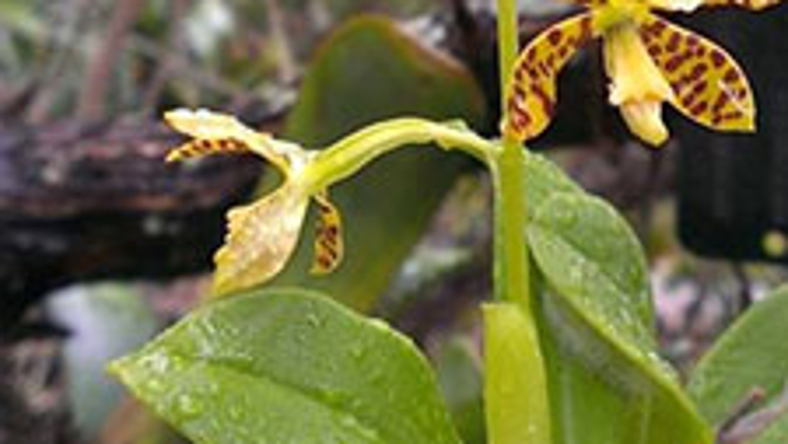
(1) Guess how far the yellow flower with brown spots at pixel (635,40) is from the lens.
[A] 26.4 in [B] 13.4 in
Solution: [B] 13.4 in
